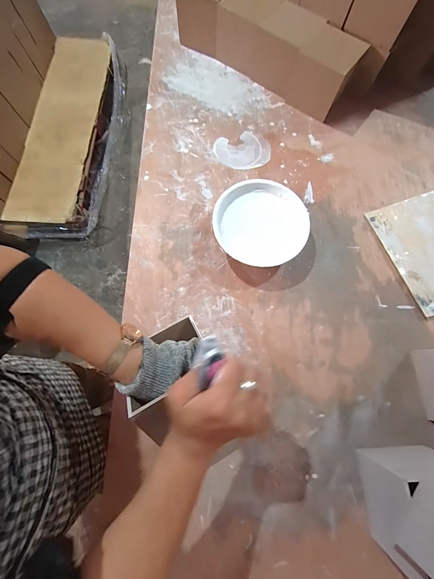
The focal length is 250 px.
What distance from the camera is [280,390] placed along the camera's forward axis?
442 mm

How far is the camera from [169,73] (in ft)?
2.030

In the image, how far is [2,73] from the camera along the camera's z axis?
1.157 metres

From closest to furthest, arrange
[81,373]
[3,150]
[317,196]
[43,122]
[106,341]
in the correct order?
[106,341] → [317,196] → [81,373] → [3,150] → [43,122]

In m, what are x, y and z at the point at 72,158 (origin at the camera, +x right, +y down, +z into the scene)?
(-0.740, -0.671, 1.276)

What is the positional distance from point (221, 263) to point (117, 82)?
1.644 meters

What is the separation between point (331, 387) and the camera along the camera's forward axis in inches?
17.58

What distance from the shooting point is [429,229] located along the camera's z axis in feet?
1.668

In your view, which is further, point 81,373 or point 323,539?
point 81,373

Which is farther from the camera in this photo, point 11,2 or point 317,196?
point 11,2

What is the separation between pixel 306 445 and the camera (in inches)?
16.59

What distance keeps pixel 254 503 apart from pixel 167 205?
536 mm

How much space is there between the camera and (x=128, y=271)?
492 millimetres

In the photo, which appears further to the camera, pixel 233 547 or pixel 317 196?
pixel 317 196

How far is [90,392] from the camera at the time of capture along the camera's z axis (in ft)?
2.524

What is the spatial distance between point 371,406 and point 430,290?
245 millimetres

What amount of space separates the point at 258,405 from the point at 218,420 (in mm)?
44

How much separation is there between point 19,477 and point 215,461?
25.5cm

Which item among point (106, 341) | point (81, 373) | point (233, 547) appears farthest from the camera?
point (81, 373)

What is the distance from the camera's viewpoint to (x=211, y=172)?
54.4 centimetres

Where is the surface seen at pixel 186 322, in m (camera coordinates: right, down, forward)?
(-0.045, 0.048, 0.384)

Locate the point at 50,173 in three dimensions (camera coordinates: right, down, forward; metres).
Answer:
(-0.828, -0.581, 1.251)

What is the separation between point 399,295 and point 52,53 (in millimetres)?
2193
